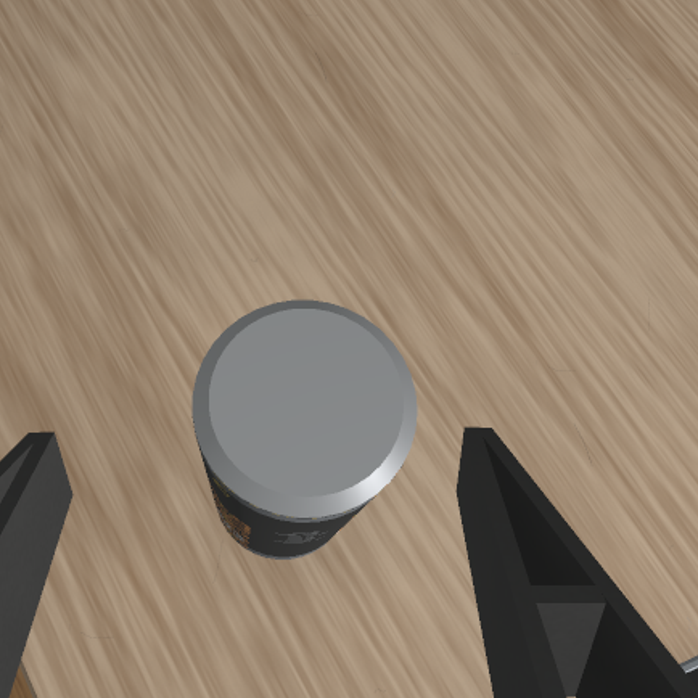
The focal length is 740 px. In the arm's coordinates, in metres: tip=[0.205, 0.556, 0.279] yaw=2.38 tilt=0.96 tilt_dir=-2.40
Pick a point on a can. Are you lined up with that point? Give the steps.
Can: pixel (301, 423)
Spot straight below the gripper: (252, 558)
Error right in the picture ~ 0.010 m
Error up in the picture ~ 0.020 m
Picture right, in the arm's axes = (cos(yaw), sin(yaw)) = (cos(2.38), sin(2.38)) = (-0.724, 0.690)
Picture up, in the arm's axes = (-sin(yaw), cos(yaw)) = (-0.690, -0.724)
Move = error right * picture right + error up * picture up = 0.010 * (-0.724, 0.690) + 0.020 * (-0.690, -0.724) = (-0.021, -0.008) m
New position = tip + move = (0.205, 0.556) + (-0.021, -0.008) = (0.184, 0.548) m
Distance to move = sqrt((-0.021)**2 + (-0.008)**2) = 0.022 m
Lined up (within 0.02 m)? 0.022 >= 0.02, so no
